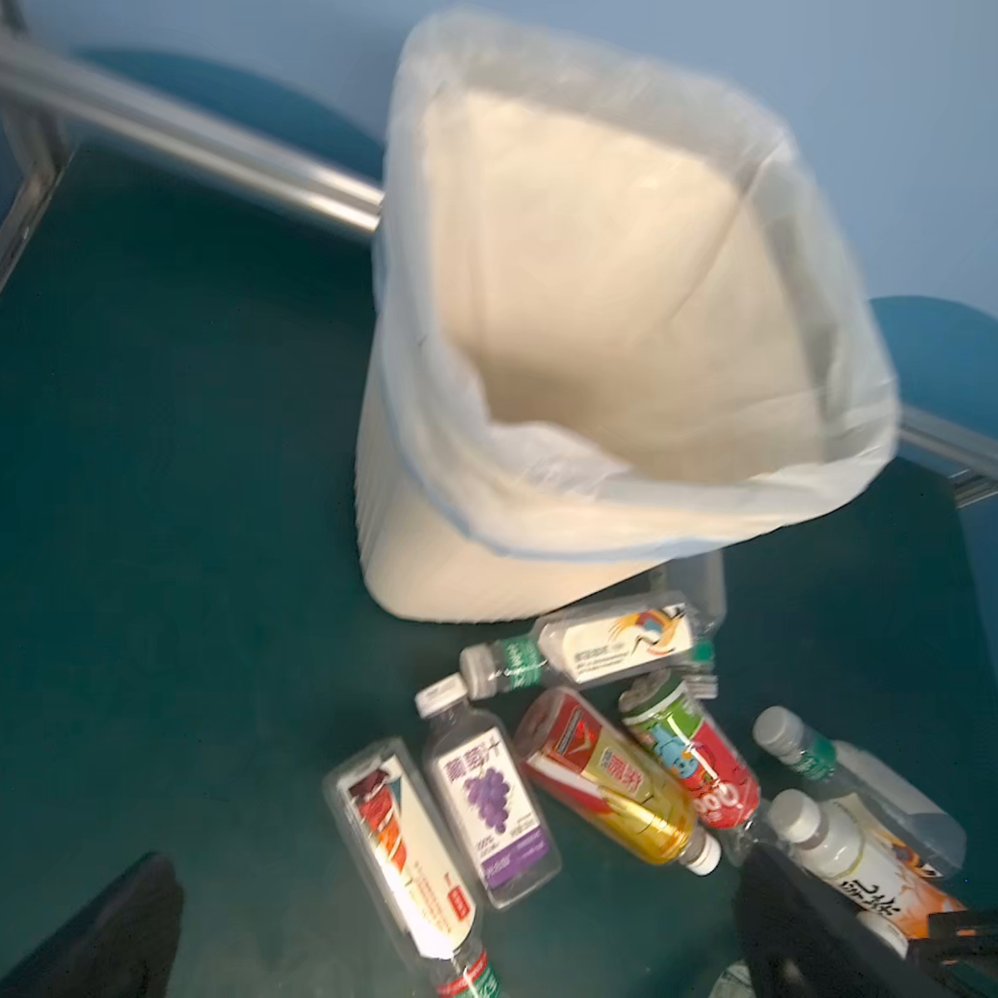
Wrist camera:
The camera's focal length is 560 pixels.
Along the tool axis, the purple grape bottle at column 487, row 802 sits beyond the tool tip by 22.0 centimetres.
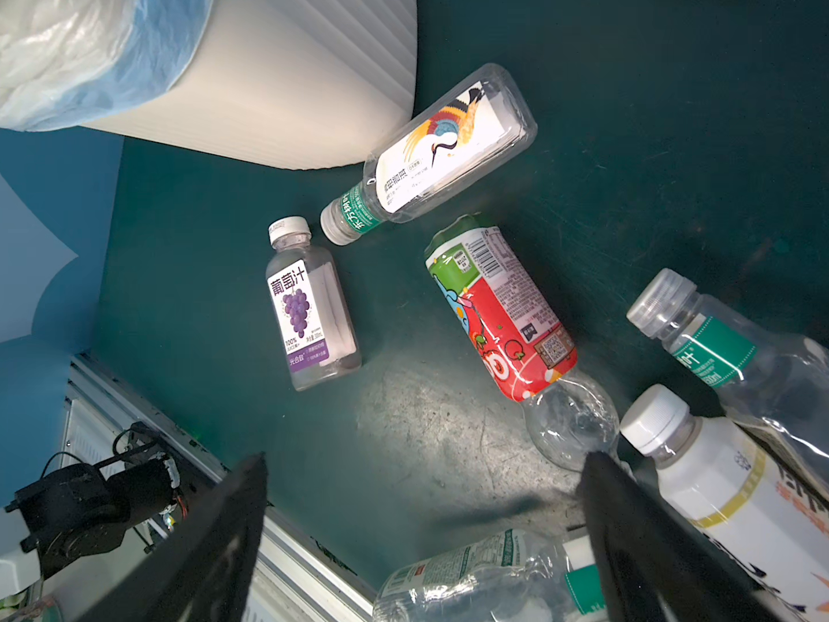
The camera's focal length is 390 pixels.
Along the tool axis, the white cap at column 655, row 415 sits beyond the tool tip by 11.2 centimetres.
